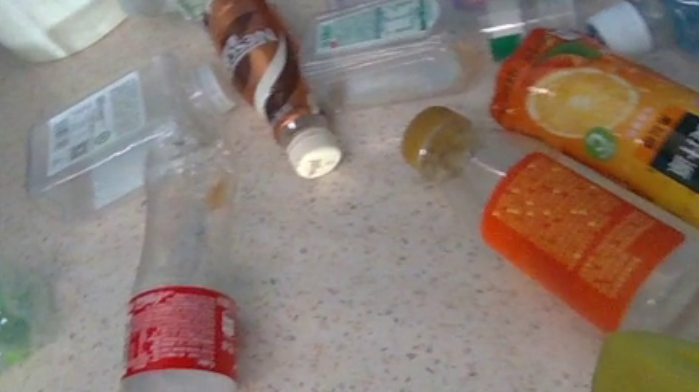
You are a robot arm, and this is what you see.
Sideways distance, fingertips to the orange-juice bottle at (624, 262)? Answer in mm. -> right 138 millimeters
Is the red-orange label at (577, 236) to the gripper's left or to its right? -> right
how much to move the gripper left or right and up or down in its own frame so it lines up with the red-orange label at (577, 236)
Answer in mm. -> right 126 millimeters / down 83 millimeters
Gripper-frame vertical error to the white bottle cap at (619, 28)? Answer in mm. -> down 23 millimeters
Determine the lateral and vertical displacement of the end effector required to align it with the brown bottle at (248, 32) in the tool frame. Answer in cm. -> left 1.9 centimeters / down 5.9 centimeters
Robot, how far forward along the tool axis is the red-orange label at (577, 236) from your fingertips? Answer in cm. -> 14.8 centimeters
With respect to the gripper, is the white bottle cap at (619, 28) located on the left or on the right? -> right
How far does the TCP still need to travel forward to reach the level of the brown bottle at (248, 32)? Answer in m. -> 0.353 meters
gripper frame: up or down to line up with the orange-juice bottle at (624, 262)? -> down
